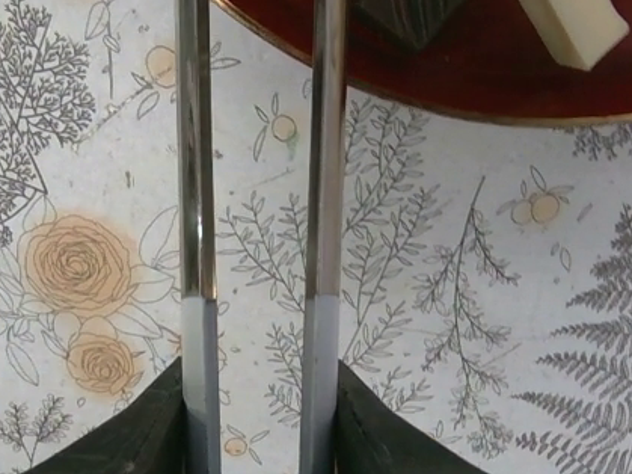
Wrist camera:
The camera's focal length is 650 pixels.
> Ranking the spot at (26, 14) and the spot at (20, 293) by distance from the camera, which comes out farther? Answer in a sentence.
The spot at (20, 293) is further.
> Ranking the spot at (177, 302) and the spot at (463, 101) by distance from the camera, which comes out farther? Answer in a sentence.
The spot at (177, 302) is further.
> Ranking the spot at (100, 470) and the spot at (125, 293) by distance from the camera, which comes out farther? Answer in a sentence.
The spot at (125, 293) is further.
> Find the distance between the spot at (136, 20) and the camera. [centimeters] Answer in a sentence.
Its depth is about 19.9 centimeters.
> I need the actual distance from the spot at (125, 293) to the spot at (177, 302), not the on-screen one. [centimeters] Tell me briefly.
About 1.9 centimeters.
